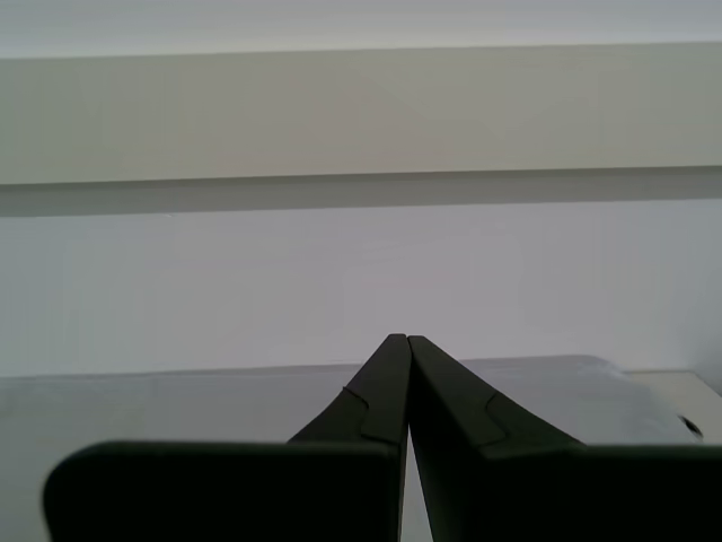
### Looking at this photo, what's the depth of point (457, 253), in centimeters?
46.7 cm

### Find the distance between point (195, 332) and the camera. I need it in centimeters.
50.8 cm

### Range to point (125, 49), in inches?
14.1 in

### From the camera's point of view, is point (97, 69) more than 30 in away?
no

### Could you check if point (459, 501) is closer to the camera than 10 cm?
yes

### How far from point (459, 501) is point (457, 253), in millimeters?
414 mm

